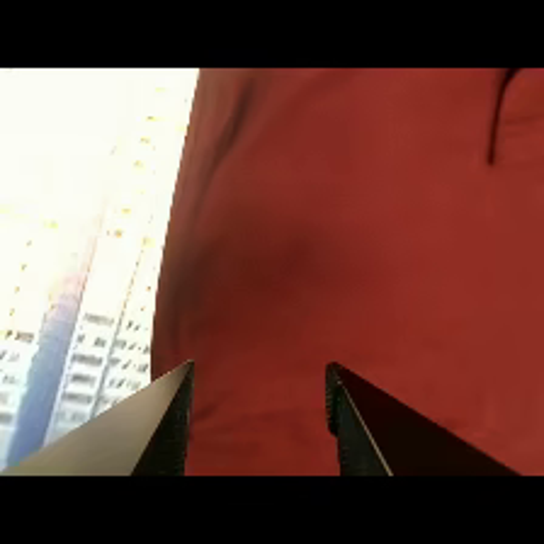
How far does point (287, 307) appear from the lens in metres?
0.273

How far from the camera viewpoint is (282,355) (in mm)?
282

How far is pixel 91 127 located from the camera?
0.212 meters

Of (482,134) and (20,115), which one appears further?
(482,134)

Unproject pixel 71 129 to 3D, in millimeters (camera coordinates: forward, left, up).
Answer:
(210, 65, 55)

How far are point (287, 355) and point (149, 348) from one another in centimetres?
6.7

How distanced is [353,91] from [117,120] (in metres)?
0.098

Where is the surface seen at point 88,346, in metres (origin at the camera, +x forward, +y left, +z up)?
(0.247, 0.070, -0.027)

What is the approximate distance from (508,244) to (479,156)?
0.178ft

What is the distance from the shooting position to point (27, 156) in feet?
0.679

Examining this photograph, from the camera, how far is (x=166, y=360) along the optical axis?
26.3 cm

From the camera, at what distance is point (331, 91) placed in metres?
0.240

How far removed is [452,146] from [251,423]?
16.6 cm

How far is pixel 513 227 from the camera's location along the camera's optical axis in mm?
306

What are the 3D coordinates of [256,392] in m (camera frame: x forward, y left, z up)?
(0.285, -0.001, -0.054)

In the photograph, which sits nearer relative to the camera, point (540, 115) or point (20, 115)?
point (20, 115)

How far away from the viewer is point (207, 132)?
0.760 ft

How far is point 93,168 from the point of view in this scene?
218 mm

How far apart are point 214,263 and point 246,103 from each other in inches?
2.65

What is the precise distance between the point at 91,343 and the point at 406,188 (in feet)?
0.522
